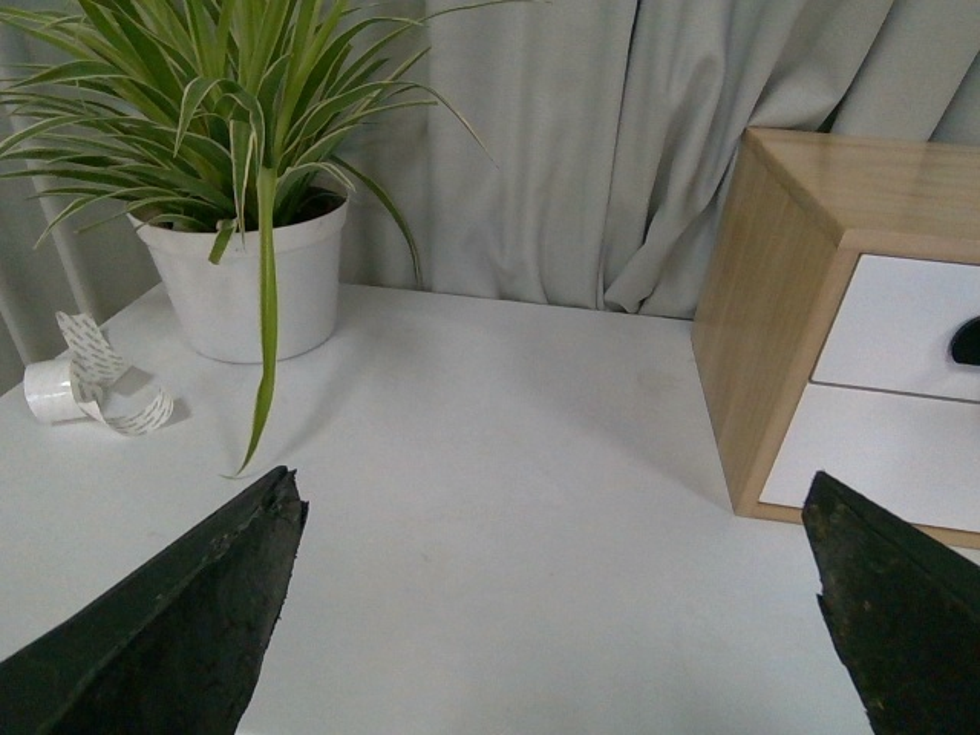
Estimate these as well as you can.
the drawer located at [904, 307] camera distance (inches): 12.5
fingertip-to-drawer located at [904, 307] lateral offset (inches): 8.2 to the right
